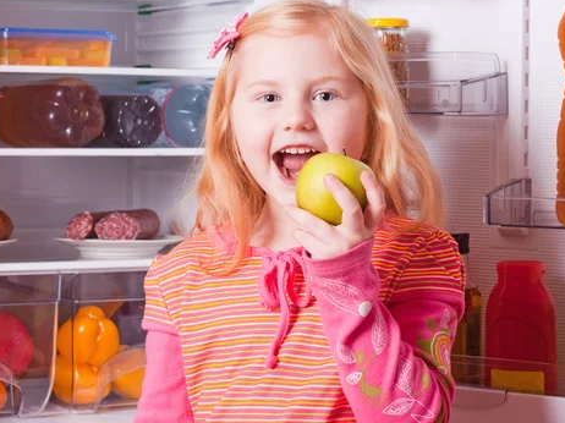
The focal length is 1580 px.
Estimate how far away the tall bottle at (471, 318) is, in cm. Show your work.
Edge pixels: (467, 233), (468, 384)
Physical size ≈ 18.6 cm
Size in the image = √((468 − 467)² + (384 − 233)²) = 151 px
Depth = focal length × physical size / size in the image = 1580 × 18.6 / 151 = 194.6 cm
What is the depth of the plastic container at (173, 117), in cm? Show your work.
Edge pixels: (138, 85), (212, 85)
Physical size ≈ 10.5 cm
Size in the image = 212 − 138 = 74 px
Depth = focal length × physical size / size in the image = 1580 × 10.5 / 74 = 224.2 cm
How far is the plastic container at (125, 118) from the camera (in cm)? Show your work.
Edge pixels: (88, 145), (159, 106)
Physical size ≈ 11.5 cm
Size in the image = √((159 − 88)² + (145 − 106)²) = 81 px
Depth = focal length × physical size / size in the image = 1580 × 11.5 / 81 = 224.3 cm
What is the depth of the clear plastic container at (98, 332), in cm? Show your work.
Edge pixels: (96, 272), (96, 410)
Physical size ≈ 19.2 cm
Size in the image = 410 − 272 = 138 px
Depth = focal length × physical size / size in the image = 1580 × 19.2 / 138 = 219.8 cm
